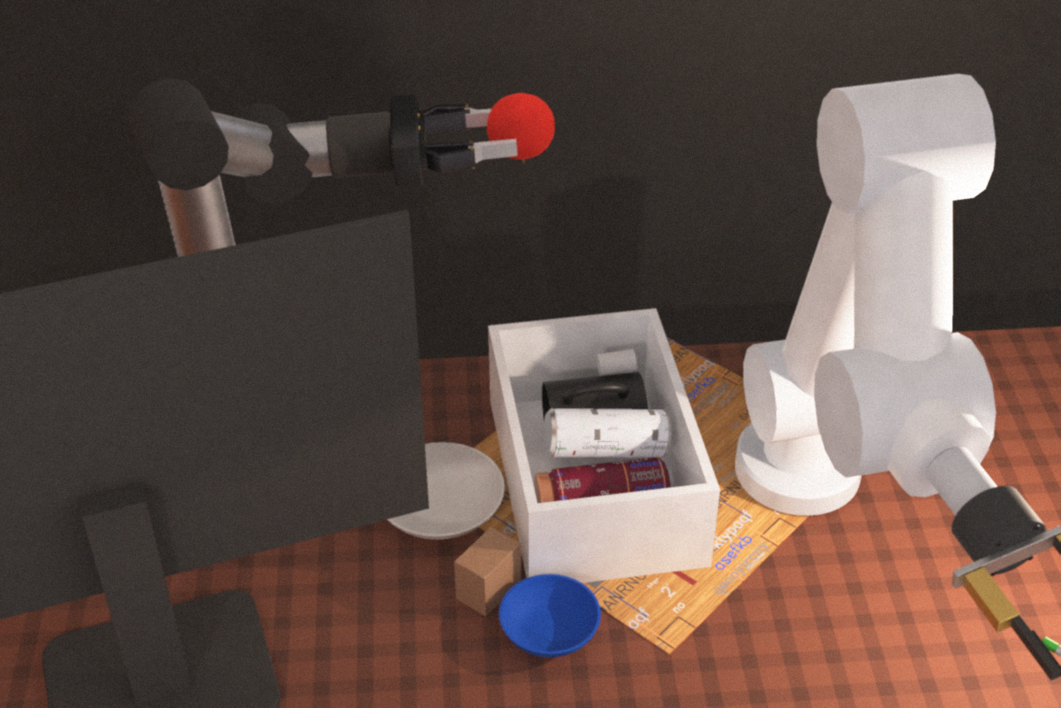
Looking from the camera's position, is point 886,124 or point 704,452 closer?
point 886,124

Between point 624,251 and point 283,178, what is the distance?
716 mm

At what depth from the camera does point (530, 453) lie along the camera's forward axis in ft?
5.770

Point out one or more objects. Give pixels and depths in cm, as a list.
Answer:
- box (487,570): 155.0 cm

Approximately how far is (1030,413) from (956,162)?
0.629 m

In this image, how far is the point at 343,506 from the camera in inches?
57.14

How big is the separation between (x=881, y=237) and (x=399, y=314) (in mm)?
422

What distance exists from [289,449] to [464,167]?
41.9cm

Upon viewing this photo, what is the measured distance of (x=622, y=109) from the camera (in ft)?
6.829

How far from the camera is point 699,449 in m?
1.597

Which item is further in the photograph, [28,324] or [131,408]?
[131,408]

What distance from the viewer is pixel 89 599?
160.1 cm

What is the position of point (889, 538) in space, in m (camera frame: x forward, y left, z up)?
(1.664, -0.398, -0.204)

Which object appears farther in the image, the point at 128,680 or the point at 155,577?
the point at 128,680

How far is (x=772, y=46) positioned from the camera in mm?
2034

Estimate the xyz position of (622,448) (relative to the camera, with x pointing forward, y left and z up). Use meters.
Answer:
(1.642, -0.100, -0.104)

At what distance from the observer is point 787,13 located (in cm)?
200.3

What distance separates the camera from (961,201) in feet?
7.313
